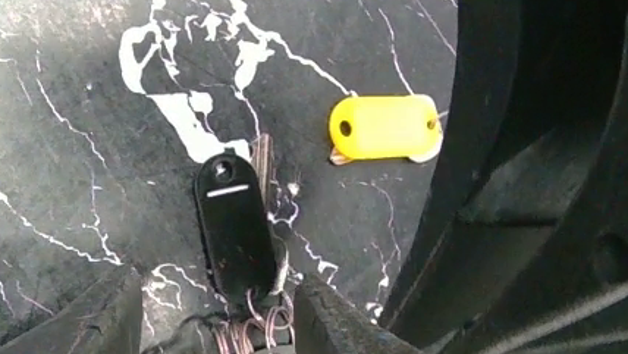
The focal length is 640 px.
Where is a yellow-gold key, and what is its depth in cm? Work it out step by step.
Position in the image: (385, 127)
Opposite edges: (384, 95), (386, 157)
Apparent size = sqrt((386 - 384)**2 + (157 - 95)**2) = 62 px
Actual size ~ 2.2 cm
Distance = focal length * actual size / apparent size = 640 * 2.2 / 62 = 22.7 cm
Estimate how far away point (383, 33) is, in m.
0.236
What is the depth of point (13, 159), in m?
0.175
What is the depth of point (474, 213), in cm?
13.6
